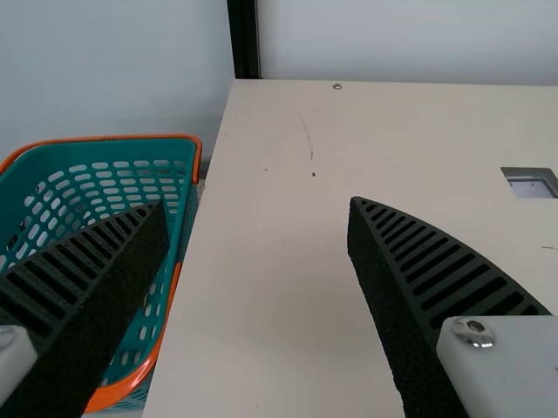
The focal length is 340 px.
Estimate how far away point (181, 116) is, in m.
0.68
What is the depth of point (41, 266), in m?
0.09
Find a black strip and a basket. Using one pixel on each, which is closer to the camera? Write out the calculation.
Black strip: pixel (247, 37), depth ~ 50.8 cm
Basket: pixel (63, 185), depth ~ 56.1 cm
Compare the depths: 50.8 < 56.1
Closer: black strip
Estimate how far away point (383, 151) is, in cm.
43.3
